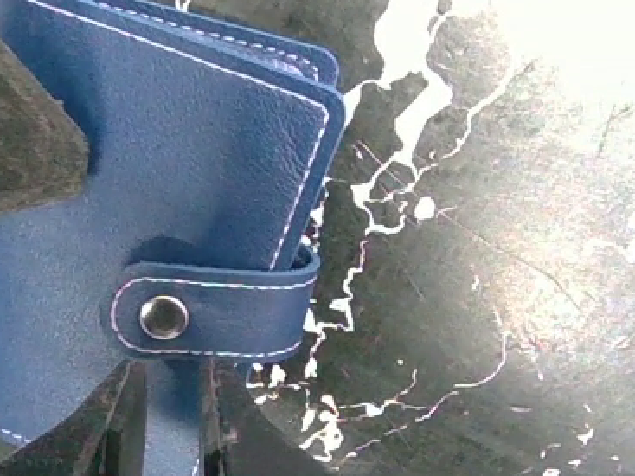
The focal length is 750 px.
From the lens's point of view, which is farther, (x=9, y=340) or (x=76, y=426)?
(x=9, y=340)

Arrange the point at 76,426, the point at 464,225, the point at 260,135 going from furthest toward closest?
the point at 464,225 → the point at 260,135 → the point at 76,426

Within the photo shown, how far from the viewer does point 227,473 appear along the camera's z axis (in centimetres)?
8.5

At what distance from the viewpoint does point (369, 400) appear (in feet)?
0.600

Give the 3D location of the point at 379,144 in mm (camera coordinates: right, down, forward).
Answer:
(12, -19, 163)

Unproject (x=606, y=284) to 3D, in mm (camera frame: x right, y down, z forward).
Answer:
(60, 10, 169)

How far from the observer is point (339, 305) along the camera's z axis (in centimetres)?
17.5

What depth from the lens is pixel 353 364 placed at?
18.0cm

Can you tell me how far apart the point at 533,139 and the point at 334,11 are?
0.156 feet

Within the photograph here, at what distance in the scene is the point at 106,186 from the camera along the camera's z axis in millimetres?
152

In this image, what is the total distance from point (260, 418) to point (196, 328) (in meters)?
0.049

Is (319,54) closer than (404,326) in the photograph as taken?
Yes

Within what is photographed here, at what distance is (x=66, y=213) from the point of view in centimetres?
15.4

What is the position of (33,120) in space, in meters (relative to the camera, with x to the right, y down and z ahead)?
(-0.049, -0.021, 0.126)

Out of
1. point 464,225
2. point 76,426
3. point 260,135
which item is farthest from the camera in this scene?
point 464,225

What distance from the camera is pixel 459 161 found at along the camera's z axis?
6.40 inches

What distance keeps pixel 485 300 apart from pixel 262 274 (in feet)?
0.172

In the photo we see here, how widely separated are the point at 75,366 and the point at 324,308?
2.31 inches

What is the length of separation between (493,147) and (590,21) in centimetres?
2.8

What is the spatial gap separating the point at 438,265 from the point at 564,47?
0.050m

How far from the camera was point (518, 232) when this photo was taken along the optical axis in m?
0.167

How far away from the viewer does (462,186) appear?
0.164m

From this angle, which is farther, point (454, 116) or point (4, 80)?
point (454, 116)
